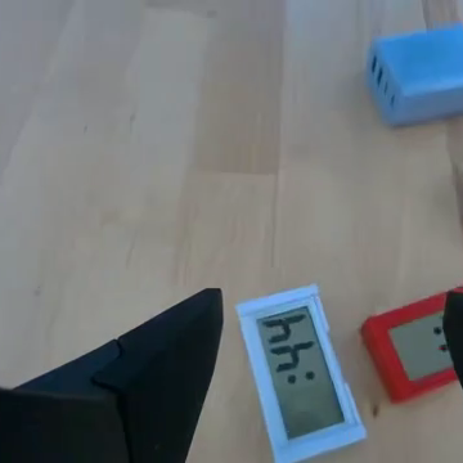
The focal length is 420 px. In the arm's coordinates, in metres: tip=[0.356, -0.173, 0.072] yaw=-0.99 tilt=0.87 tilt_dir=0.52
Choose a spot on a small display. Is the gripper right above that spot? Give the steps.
Small display: at (300, 373)
Where the gripper would land: (304, 371)
Error right in the picture ≈ -0.002 m
Error up in the picture ≈ -0.001 m
Picture right, in the arm's axes = (cos(yaw), sin(yaw)) = (cos(-0.99), sin(-0.99)) = (0.549, -0.836)
Picture up, in the arm's axes = (-sin(yaw), cos(yaw)) = (0.836, 0.549)
Move = error right · picture right + error up · picture up = -0.002 · (0.549, -0.836) + (-0.001) · (0.836, 0.549) = (-0.002, 0.001) m
New position = tip + move = (0.356, -0.173) + (-0.002, 0.001) = (0.354, -0.172) m
Distance to move = √((-0.002)² + 0.001²) = 0.002 m
Lined up (within 0.02 m)? 0.002 < 0.02, so yes
